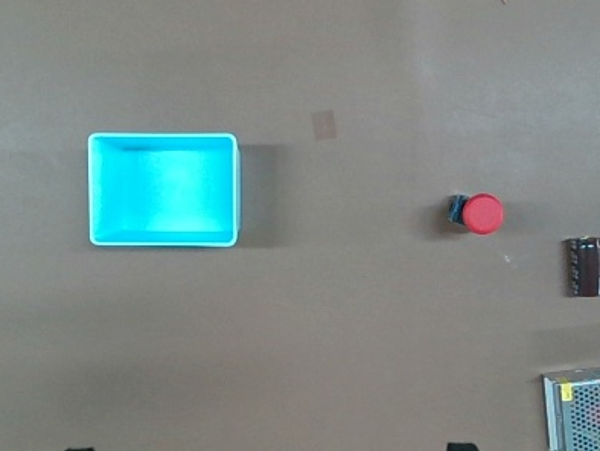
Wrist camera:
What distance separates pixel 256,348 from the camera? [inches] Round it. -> It's about 25 in away.
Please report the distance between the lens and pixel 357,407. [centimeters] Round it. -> Its depth is about 65 cm.
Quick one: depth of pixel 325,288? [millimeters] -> About 641 mm from the camera.
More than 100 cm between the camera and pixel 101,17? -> No.
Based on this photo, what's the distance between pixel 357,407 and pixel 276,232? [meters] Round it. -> 0.21 m or so.
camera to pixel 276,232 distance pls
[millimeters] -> The depth is 640 mm.
